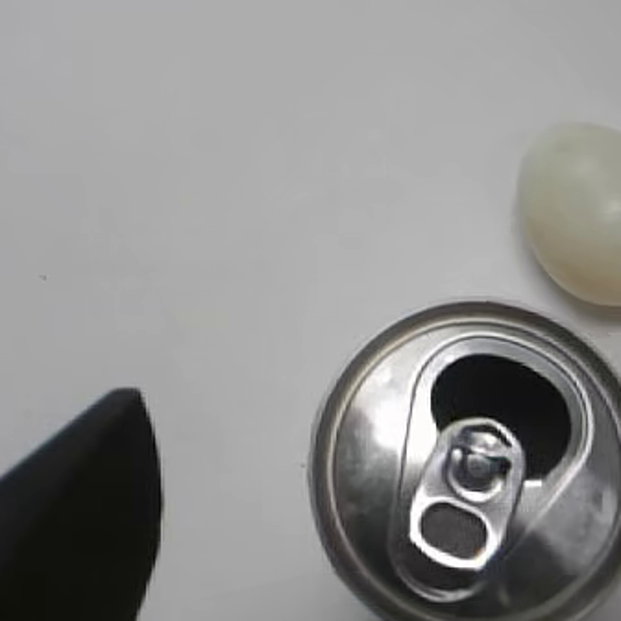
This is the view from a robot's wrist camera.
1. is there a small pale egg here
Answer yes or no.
yes
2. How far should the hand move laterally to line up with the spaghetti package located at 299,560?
I can't answer that: there isn't a spaghetti package in the photo.
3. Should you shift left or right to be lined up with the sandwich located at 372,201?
I can't spot any sandwich.
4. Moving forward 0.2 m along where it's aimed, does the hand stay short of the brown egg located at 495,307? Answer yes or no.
I'd need a view that shows the brown egg, and this one doesn't.
